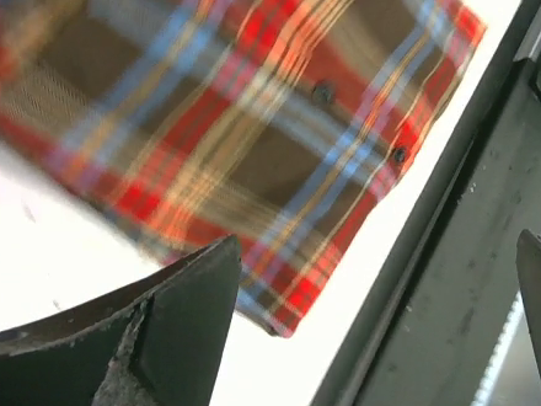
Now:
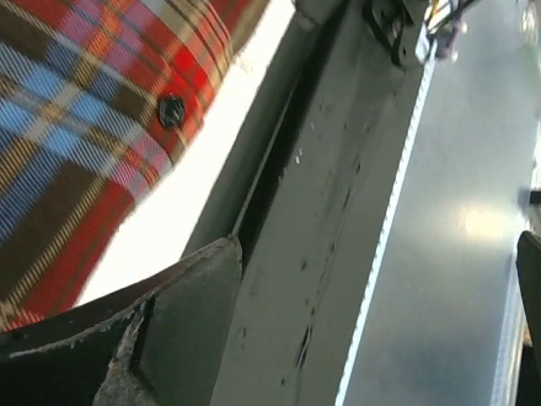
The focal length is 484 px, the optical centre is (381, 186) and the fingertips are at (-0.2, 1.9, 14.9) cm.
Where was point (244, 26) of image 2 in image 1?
[441, 104]
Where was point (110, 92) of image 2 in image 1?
[373, 143]
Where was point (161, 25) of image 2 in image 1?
[399, 107]
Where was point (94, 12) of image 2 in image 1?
[372, 103]
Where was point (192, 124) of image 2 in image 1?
[407, 163]
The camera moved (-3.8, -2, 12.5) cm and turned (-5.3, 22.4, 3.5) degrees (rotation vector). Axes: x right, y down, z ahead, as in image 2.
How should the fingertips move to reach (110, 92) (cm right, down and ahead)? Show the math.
Match in image 1: (373, 143)
Lens distortion: small
Corrected for the turn = (373, 143) rotated by (5.3, -22.4, -3.5) degrees = (166, 98)
Disparity in x = 166 - 110 = 56 px
Pixels from centre = 166 - 381 = -215 px
Depth = (focal length * move right - pixels from centre * move ahead) / disparity = (484 * (-3.8) - (-215) * 12.5) / 56 = (-1839.2 - (-2687.5)) / 56 = 848.3 / 56 = 15.1 cm
Right of the camera = (x - centre x) * depth / focal length = (110 - 381) * 15.1 / 484 = -8.5 cm
Down from the camera = (y - centre y) * depth / focal length = (92 - 186) * 15.1 / 484 = -2.9 cm
Offset = (right, down, depth) - fingertips = (-8.5, -2.9, 15.1) - (-0.2, 1.9, 14.9) = (-8.3, -4.8, 0.2) cm
Would closing now pinch that exact spot? no
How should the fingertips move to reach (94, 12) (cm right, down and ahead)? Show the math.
Match in image 1: (372, 103)
Lens distortion: small
Corrected for the turn = (372, 103) rotated by (5.3, -22.4, -3.5) degrees = (161, 52)
Disparity in x = 161 - 94 = 67 px
Pixels from centre = 161 - 381 = -220 px
Depth = (focal length * move right - pixels from centre * move ahead) / disparity = (484 * (-3.8) - (-220) * 12.5) / 67 = (-1839.2 - (-2750)) / 67 = 910.8 / 67 = 13.6 cm
Right of the camera = (x - centre x) * depth / focal length = (94 - 381) * 13.6 / 484 = -8.1 cm
Down from the camera = (y - centre y) * depth / focal length = (12 - 186) * 13.6 / 484 = -4.9 cm
Offset = (right, down, depth) - fingertips = (-8.1, -4.9, 13.6) - (-0.2, 1.9, 14.9) = (-7.9, -6.8, -1.3) cm
Would closing now pinch that exact spot? no
